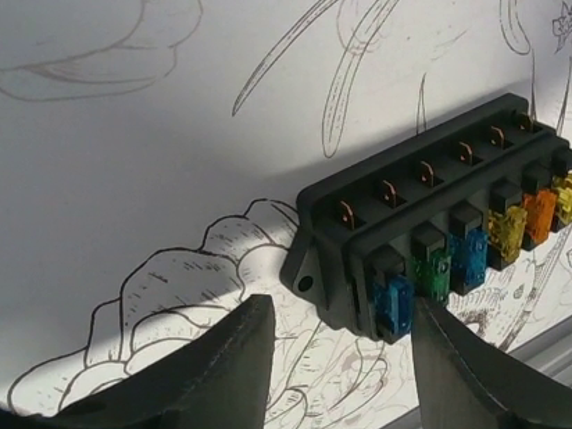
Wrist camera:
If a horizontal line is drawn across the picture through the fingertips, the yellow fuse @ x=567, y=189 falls above it.
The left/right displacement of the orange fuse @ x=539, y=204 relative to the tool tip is 6.7 centimetres to the right.
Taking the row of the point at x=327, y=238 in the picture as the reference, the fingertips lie below it.
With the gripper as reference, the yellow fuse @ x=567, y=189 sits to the right.
